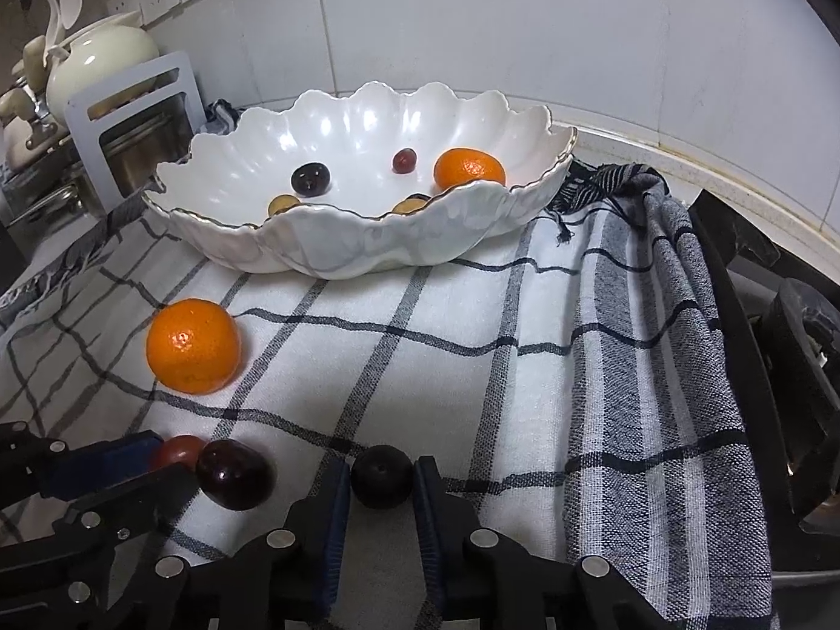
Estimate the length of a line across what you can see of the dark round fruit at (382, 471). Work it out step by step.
Physical size ~ 2.2 cm
Opposite edges: (382, 445), (382, 509)
Size in the image = 509 - 445 = 64 px
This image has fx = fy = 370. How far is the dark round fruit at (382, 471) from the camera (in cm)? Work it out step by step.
Depth = focal length * physical size / size in the image = 370 * 2.2 / 64 = 12.7 cm
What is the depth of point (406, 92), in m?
0.31
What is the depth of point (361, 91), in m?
0.29
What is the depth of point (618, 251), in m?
0.18
